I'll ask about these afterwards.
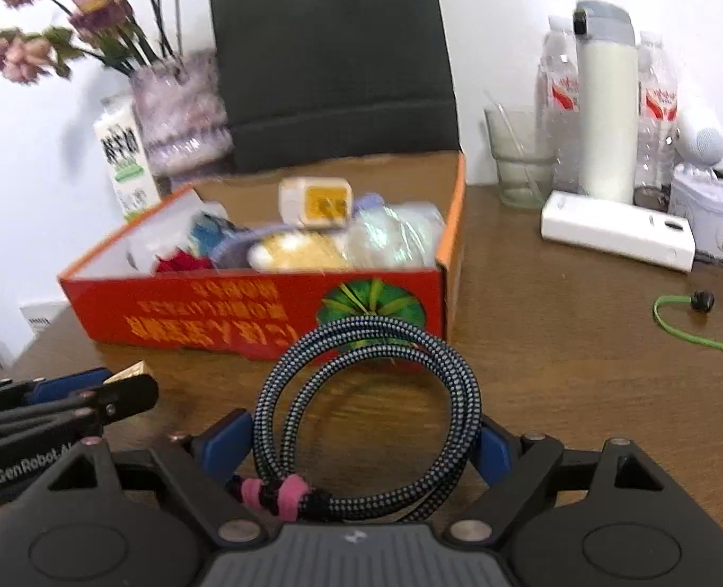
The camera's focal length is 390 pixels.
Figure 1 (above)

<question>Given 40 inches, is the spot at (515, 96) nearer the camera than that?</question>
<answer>yes</answer>
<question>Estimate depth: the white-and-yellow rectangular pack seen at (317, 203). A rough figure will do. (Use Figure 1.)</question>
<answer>10 inches</answer>
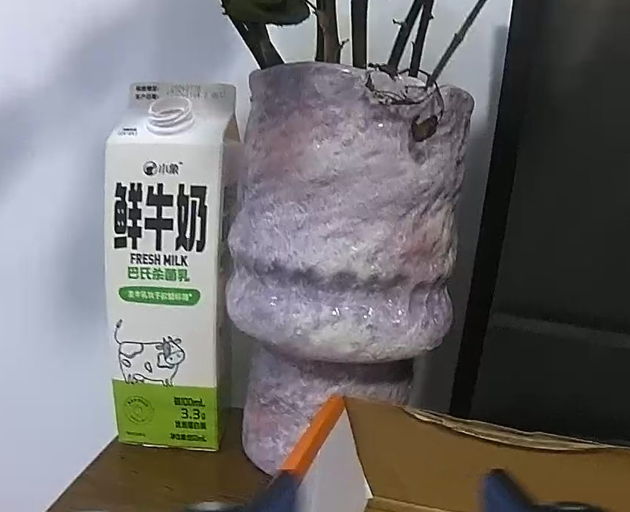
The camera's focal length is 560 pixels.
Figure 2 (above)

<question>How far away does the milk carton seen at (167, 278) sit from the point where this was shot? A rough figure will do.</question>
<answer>13 inches</answer>
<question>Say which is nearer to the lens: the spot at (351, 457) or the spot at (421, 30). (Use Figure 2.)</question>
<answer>the spot at (421, 30)</answer>
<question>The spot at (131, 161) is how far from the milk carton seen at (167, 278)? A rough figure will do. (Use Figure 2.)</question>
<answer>3 inches</answer>
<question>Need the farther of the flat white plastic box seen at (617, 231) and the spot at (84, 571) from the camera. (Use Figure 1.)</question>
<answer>the flat white plastic box seen at (617, 231)</answer>
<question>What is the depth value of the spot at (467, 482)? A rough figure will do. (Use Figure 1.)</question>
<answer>6 inches</answer>
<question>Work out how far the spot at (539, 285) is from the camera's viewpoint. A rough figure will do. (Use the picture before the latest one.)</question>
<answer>11 inches</answer>
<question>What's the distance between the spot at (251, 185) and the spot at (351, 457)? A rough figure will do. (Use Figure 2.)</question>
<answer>6 inches</answer>
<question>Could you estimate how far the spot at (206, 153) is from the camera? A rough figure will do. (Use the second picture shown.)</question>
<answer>12 inches</answer>
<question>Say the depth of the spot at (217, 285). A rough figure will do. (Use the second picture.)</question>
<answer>13 inches</answer>
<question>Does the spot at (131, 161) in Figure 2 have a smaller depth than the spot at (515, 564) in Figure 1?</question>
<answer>no</answer>
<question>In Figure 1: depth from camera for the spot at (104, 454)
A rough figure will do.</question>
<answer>3 inches</answer>
